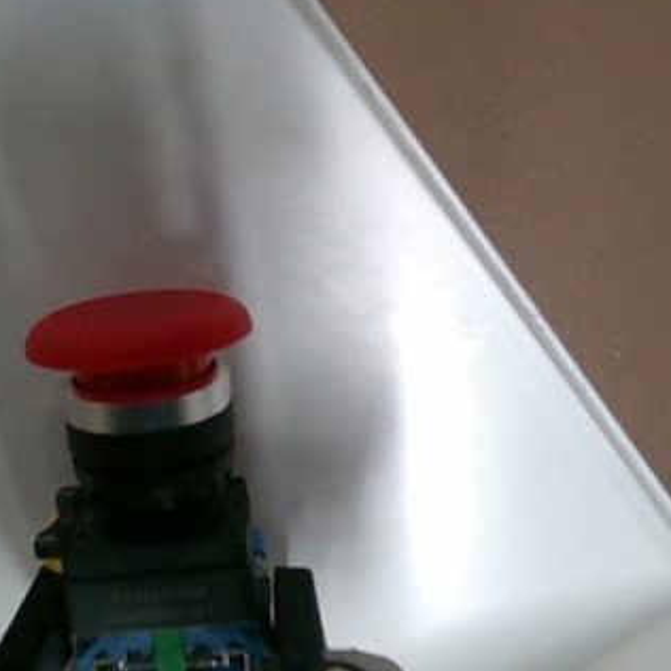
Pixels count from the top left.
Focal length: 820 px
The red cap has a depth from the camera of 13.3 centimetres.
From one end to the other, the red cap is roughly 3.6 centimetres.
